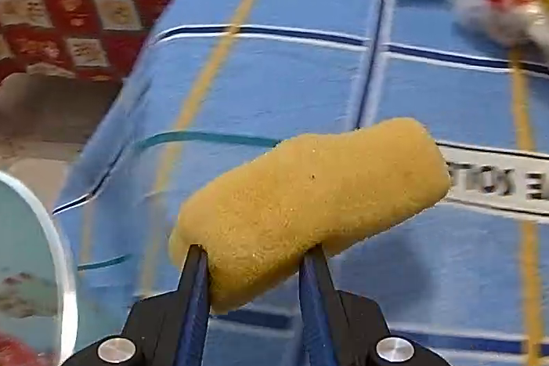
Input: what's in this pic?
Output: A gripper with two dark fingers is holding a yellow sponge above a blue striped cloth, with part of a round pale dish or bowl at the left edge.
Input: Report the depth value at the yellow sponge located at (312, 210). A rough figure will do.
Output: 5 inches.
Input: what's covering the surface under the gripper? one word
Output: Cloth
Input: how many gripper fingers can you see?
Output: Two fingers
